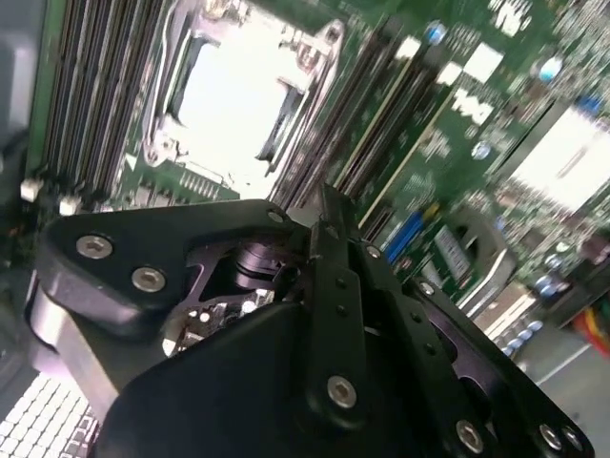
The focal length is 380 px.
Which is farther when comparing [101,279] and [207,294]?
[207,294]

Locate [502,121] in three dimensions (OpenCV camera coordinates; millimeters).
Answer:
(97, -51, 183)

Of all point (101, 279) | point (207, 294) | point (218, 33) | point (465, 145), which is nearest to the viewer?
point (101, 279)

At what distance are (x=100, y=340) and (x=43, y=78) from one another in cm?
17.0

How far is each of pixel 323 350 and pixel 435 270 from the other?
0.116 meters

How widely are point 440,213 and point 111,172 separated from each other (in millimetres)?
176

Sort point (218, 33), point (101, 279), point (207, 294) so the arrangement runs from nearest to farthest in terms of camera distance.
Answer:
point (101, 279), point (207, 294), point (218, 33)

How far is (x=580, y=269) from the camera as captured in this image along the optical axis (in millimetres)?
220

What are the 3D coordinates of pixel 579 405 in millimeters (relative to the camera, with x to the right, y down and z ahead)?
(155, 100, 210)

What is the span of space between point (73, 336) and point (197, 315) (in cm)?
18.2

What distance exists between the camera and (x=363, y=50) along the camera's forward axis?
0.169m

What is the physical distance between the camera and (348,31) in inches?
6.53

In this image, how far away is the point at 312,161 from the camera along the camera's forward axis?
19.6cm

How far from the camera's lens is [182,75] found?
0.173m

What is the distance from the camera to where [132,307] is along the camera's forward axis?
67 millimetres

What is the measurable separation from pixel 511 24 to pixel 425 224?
98mm

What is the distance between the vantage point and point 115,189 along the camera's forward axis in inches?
8.24

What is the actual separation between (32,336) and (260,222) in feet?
0.201

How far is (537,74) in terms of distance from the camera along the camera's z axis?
0.171 meters

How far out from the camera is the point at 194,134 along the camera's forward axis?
7.32 inches

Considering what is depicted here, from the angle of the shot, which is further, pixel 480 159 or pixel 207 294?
pixel 480 159

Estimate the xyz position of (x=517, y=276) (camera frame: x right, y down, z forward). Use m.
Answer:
(0.131, 0.031, 0.229)

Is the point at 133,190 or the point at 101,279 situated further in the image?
the point at 133,190
